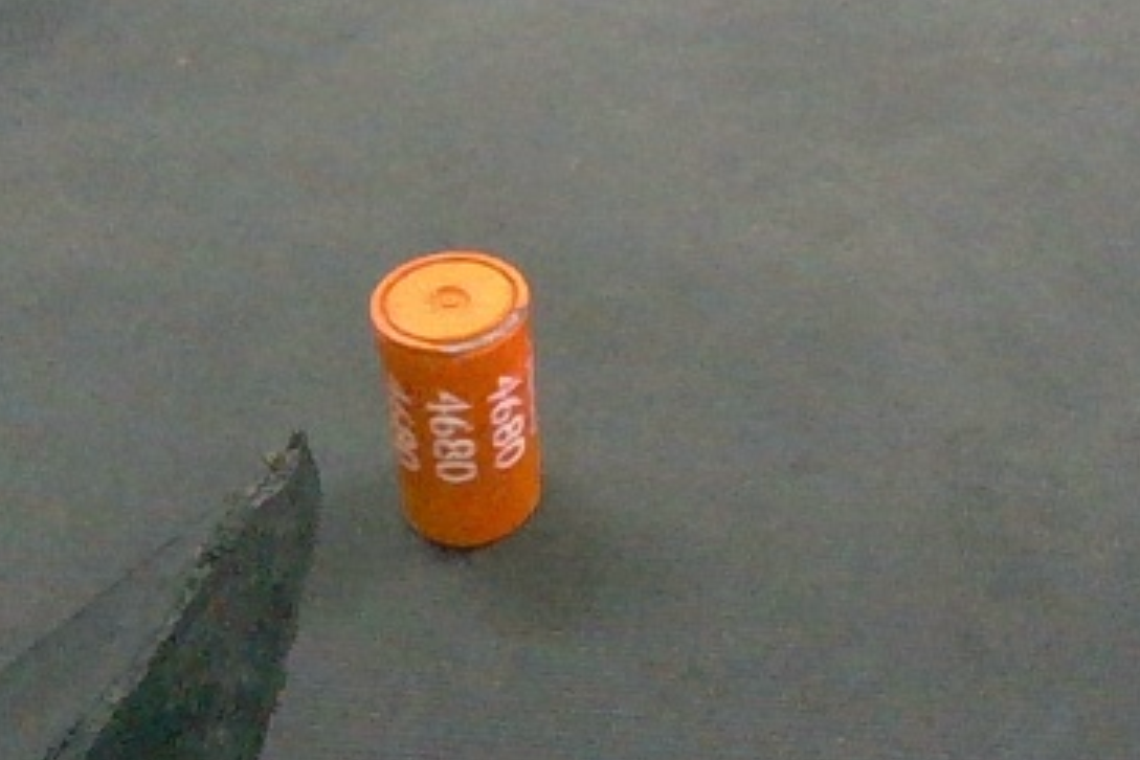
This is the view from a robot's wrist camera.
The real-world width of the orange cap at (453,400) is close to 0.04m.
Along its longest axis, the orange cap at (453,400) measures 0.09m.
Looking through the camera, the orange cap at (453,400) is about 0.36m away.
